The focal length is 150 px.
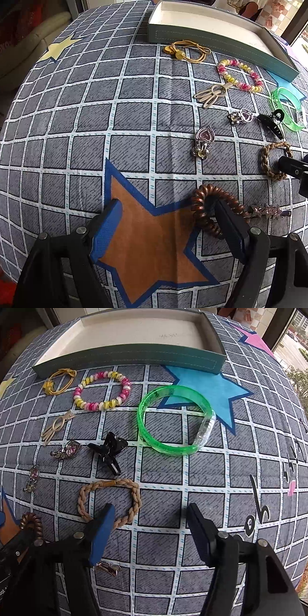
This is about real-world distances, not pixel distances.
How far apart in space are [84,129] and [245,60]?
26.4 centimetres

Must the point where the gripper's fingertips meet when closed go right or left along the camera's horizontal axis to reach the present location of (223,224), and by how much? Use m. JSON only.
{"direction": "right", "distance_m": 0.036}

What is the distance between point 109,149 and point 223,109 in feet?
0.421

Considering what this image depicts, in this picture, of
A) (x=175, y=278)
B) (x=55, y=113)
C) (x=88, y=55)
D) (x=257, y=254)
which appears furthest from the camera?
(x=88, y=55)

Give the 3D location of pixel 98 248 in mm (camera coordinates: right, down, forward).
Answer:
(-33, 52, 66)

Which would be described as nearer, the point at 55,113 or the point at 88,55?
the point at 55,113

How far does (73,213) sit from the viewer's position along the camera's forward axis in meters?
0.118

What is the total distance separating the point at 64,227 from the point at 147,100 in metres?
0.158

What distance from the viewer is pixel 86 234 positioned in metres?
0.070

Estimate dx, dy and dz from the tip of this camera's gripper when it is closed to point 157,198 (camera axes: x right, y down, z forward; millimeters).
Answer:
(-9, -4, -6)

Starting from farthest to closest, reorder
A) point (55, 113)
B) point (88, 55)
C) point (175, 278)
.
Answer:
point (88, 55) > point (55, 113) > point (175, 278)

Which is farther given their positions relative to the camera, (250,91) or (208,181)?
(250,91)

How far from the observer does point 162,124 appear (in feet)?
0.459

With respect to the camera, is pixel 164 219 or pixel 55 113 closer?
pixel 164 219

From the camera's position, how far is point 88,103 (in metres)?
0.150

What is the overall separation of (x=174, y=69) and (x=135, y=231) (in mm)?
185

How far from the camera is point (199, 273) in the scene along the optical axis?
10.0 cm

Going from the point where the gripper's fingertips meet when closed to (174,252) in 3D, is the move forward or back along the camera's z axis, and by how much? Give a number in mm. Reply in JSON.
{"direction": "back", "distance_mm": 21}

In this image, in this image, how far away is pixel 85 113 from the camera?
0.480 feet

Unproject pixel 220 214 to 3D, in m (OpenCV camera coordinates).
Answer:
(0.048, 0.044, 0.091)

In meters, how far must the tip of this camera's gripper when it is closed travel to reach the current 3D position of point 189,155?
0.046

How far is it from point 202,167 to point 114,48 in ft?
0.711

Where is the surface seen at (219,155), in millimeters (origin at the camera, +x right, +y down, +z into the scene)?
(63, 1, 131)

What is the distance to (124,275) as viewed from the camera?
101 mm

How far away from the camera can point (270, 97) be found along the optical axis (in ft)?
0.509

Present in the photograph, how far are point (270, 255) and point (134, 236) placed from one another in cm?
10.7

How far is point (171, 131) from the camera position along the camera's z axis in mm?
137
